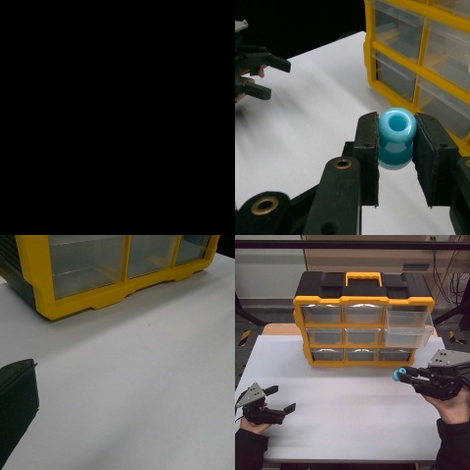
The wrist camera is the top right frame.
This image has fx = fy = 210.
* **the spot at pixel (298,90) z distance from camera:** 523 mm
* **greater camera distance (the spot at pixel (454,23), the spot at pixel (280,143)):** the spot at pixel (280,143)
* **larger camera distance the spot at pixel (417,152) or the spot at pixel (338,116):** the spot at pixel (338,116)
* **the spot at pixel (375,130) depth value:** 86 mm
* **the spot at pixel (391,76) depth (from camera):** 429 mm
